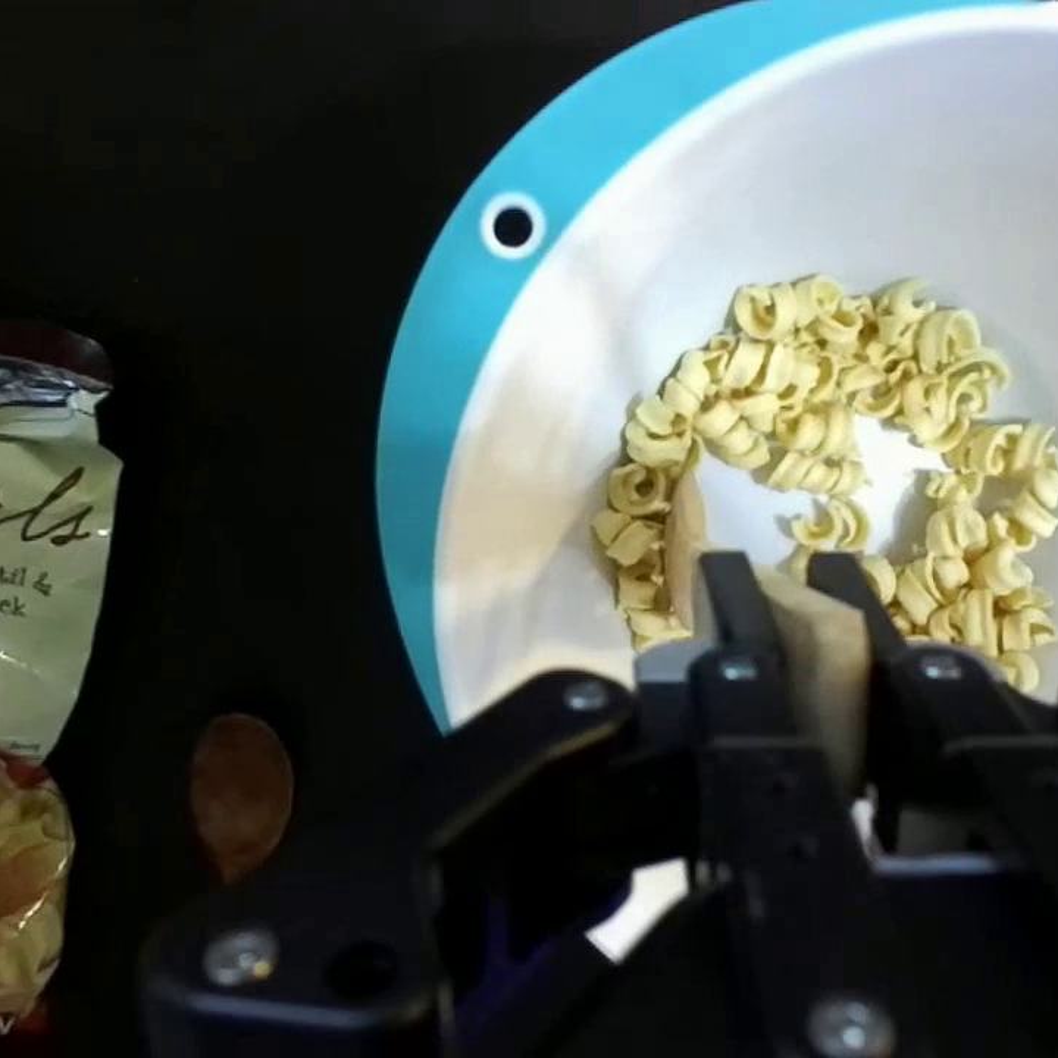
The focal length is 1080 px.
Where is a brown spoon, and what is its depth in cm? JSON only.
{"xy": [240, 794], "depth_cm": 43.8}
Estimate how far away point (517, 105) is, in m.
0.402
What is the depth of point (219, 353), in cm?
41.1
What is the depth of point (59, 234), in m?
0.400
